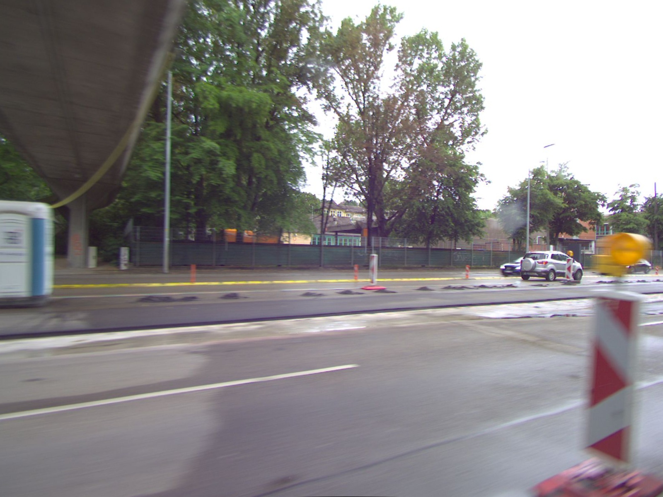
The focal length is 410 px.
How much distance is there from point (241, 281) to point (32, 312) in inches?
314

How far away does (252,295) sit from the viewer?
11.9 m

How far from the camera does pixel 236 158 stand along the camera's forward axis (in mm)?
24931

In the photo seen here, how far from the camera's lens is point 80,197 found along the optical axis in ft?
76.8

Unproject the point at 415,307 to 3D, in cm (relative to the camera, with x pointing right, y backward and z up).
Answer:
(220, -1055, -149)

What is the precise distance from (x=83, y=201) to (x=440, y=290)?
20.4 meters

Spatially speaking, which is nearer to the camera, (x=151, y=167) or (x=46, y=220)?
(x=46, y=220)

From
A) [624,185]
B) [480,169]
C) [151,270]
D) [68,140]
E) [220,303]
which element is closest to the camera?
[220,303]

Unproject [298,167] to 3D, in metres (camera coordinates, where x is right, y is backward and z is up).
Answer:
(-2.02, -25.22, 4.76)

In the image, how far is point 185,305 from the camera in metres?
9.69

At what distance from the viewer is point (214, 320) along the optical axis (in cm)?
831

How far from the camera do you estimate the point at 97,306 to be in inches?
370

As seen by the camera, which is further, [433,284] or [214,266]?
[214,266]

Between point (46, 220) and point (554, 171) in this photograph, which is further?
point (554, 171)

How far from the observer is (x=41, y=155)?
57.1 feet

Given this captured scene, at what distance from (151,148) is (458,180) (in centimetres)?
2282

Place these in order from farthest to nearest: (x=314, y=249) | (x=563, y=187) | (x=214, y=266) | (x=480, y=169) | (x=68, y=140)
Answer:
(x=563, y=187)
(x=480, y=169)
(x=314, y=249)
(x=214, y=266)
(x=68, y=140)

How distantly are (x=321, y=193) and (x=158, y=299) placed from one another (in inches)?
765

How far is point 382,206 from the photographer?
127ft

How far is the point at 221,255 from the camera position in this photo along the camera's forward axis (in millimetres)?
26137

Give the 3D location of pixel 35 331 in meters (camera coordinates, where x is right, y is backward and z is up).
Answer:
(-4.93, -7.03, -1.33)

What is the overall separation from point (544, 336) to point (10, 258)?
11.0 m

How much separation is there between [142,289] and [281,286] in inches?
171
